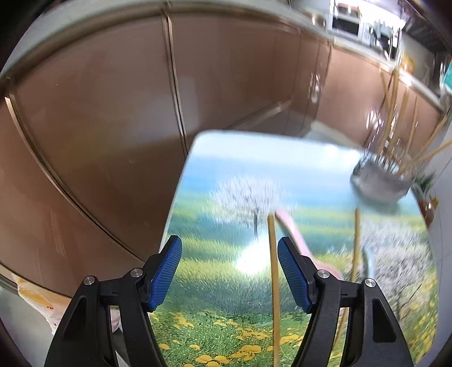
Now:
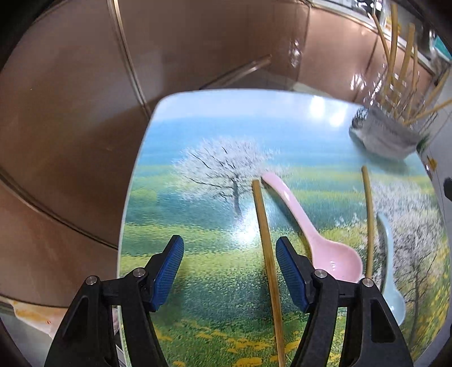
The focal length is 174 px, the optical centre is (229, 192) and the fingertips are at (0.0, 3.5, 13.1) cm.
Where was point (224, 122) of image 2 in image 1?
[250, 165]
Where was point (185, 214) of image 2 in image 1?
[217, 233]
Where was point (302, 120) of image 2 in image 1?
[312, 168]
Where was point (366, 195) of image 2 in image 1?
[356, 231]
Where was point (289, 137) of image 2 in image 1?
[300, 182]
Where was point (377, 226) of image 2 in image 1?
[362, 256]
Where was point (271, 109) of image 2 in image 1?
[288, 155]
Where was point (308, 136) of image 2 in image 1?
[315, 182]
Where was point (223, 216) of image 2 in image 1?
[245, 237]
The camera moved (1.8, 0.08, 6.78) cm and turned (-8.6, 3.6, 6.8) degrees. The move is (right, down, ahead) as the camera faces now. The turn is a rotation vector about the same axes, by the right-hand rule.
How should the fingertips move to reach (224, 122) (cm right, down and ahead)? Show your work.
In image 1: (250, 165)
Lens distortion: too large to triangulate
Depth by eye ~ 23.8 cm
Right of the camera ~ -0.7 cm
Down from the camera ~ -10.0 cm
From the fingertips = (right, down, depth) - fingertips = (-0.7, -10.0, 23.8) - (0.0, 3.5, 13.1) = (-0.7, -13.5, 10.7) cm
Between the fingers? no
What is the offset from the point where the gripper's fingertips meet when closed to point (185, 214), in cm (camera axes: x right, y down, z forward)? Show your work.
In image 1: (217, 233)
Lens distortion: small
Corrected for the turn = (217, 233) rotated by (8.6, -3.6, -6.8) degrees = (210, 208)
Disparity in x = 210 - 185 = 25 px
Pixels from centre = 210 - 229 = -19 px
Depth = (focal length * move right - pixels from centre * move ahead) / disparity = (174 * 1.8 - (-19) * 6.78) / 25 = (313.2 - (-128.82)) / 25 = 442.02 / 25 = 17.7 cm
Right of the camera = (x - centre x) * depth / focal length = (185 - 229) * 17.7 / 174 = -4.5 cm
Down from the camera = (y - centre y) * depth / focal length = (214 - 192) * 17.7 / 174 = 2.2 cm
From the fingertips = (right, down, depth) - fingertips = (-4.5, 2.2, 17.7) - (0.0, 3.5, 13.1) = (-4.5, -1.3, 4.6) cm
Between the fingers? no
